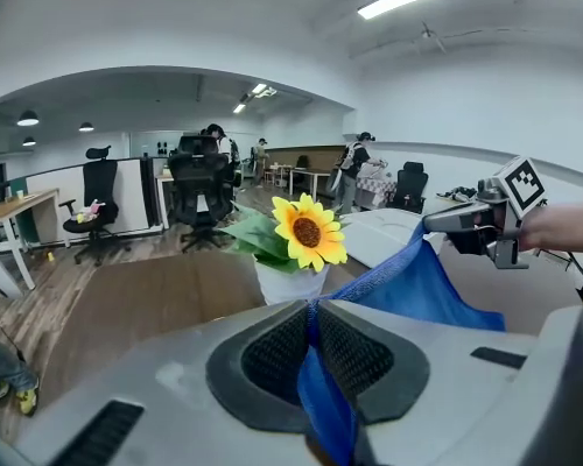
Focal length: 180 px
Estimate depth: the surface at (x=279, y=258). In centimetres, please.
~18.2cm
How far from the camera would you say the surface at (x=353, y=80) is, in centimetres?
~249.5cm
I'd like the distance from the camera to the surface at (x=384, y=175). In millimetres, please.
~2850mm
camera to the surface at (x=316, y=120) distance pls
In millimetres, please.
~3832mm
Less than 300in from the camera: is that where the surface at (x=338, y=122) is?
yes
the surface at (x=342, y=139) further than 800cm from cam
no
